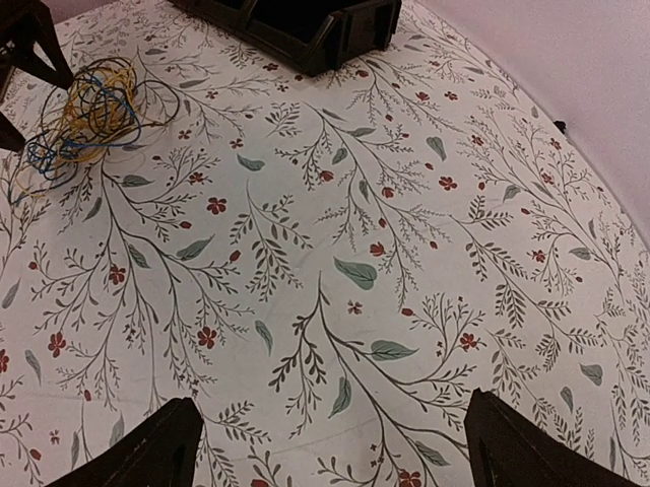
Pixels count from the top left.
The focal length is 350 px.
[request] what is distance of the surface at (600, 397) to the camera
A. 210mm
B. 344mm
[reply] A
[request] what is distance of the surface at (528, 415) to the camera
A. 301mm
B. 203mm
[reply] B
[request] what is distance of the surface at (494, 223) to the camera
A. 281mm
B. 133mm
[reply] A
